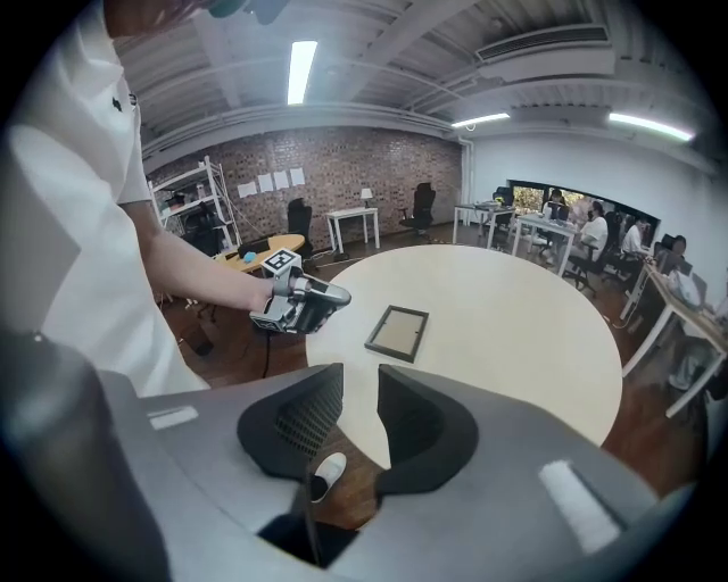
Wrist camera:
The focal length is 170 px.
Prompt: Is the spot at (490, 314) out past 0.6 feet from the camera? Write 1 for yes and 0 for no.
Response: 1

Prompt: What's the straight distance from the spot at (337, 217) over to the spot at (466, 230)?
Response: Just about 9 feet.

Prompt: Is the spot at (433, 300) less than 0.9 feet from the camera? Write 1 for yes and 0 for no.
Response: 0

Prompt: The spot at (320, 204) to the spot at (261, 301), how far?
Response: 9 feet or so.

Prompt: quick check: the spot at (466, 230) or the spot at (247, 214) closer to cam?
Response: The spot at (247, 214) is closer to the camera.

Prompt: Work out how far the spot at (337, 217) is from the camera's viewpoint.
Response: Close to 7 feet.

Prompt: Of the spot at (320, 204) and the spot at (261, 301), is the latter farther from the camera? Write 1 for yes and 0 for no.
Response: 0

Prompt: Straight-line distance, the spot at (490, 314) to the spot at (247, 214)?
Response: roughly 9 feet

